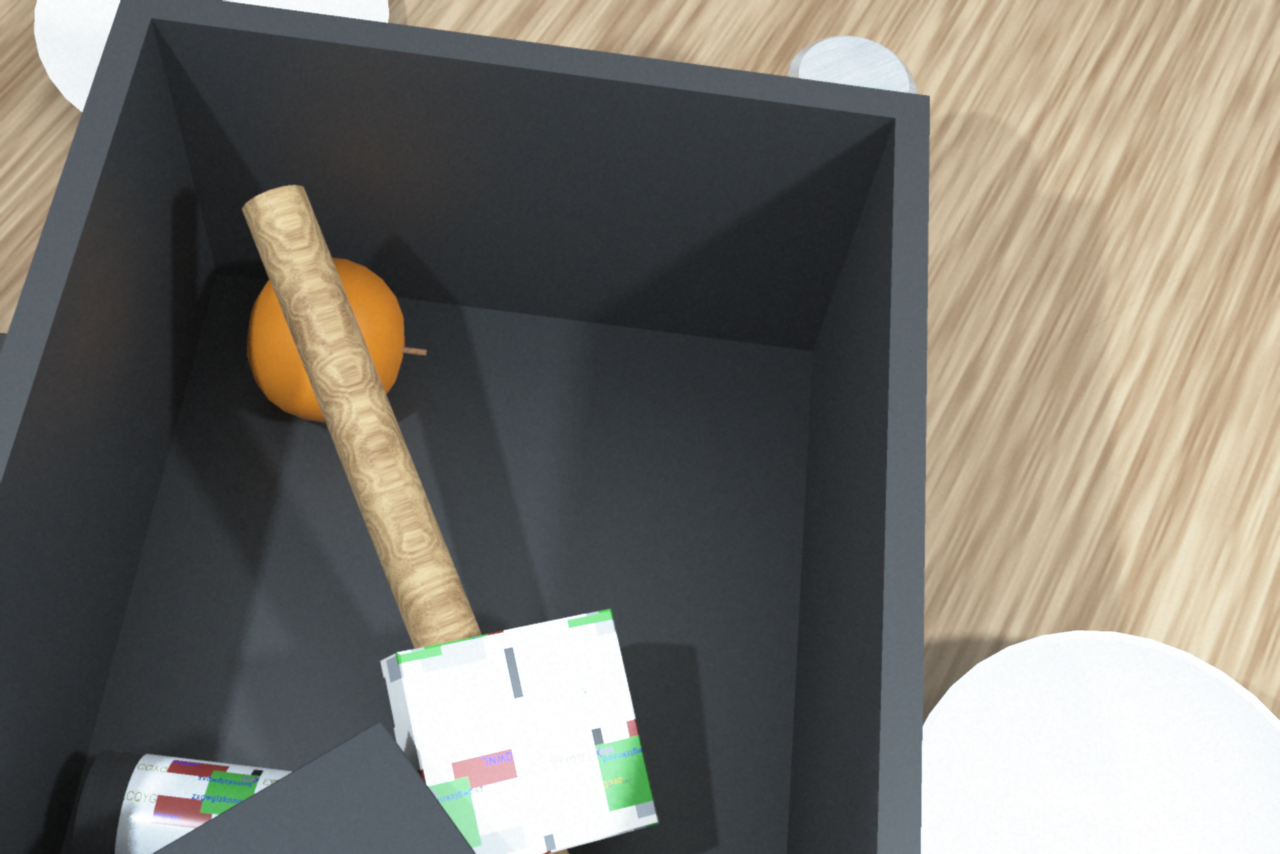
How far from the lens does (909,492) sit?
517 mm

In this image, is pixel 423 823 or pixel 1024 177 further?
pixel 1024 177

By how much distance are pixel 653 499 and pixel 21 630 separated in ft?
0.89

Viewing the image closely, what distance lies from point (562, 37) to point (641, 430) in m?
0.23

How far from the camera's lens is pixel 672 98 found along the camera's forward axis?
59.4cm

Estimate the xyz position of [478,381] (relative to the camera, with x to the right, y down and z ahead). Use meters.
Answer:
(-0.072, -0.020, 0.714)

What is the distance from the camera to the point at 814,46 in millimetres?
652

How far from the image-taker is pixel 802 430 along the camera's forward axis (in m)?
0.72

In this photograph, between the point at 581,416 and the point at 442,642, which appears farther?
the point at 581,416

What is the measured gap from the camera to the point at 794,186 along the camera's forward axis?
63.2cm

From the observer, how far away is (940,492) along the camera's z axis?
712 mm

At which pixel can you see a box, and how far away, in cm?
[525, 734], 56.5 cm

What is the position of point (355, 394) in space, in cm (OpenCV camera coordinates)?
(-10.4, -1.2, 58.7)

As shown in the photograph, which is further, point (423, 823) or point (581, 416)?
point (581, 416)

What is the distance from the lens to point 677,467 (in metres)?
0.70

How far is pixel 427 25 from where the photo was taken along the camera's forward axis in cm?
81.3

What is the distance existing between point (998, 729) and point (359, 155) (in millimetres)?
342

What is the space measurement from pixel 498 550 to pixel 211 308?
17.5cm
